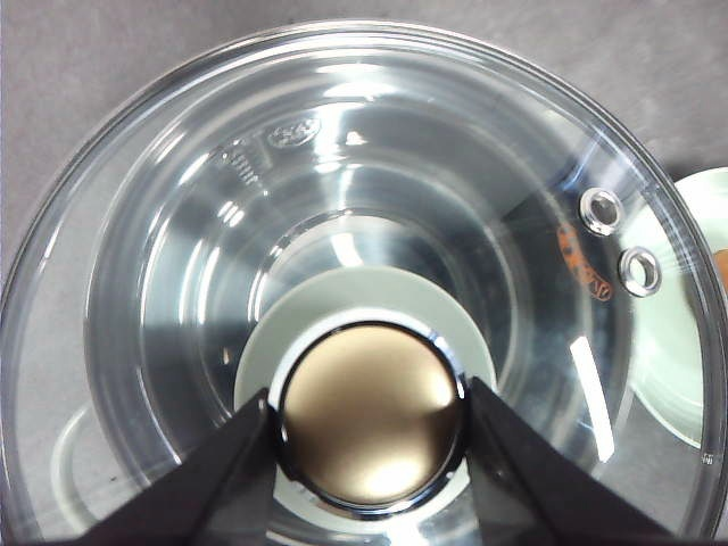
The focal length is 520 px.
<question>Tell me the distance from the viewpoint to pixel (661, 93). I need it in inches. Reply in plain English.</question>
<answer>Pixel (661, 93) is at a depth of 15.6 inches.</answer>
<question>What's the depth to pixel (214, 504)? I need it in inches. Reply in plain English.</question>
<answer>From where the picture was taken, pixel (214, 504) is about 3.0 inches away.</answer>
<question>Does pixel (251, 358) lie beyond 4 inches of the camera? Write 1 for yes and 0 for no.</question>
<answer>1</answer>
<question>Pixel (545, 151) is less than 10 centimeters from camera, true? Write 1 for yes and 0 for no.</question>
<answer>0</answer>
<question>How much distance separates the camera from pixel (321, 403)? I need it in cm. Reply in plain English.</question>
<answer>Pixel (321, 403) has a depth from the camera of 11.3 centimeters.</answer>
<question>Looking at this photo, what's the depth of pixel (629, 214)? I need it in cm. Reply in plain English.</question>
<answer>Pixel (629, 214) is at a depth of 19.8 centimeters.</answer>
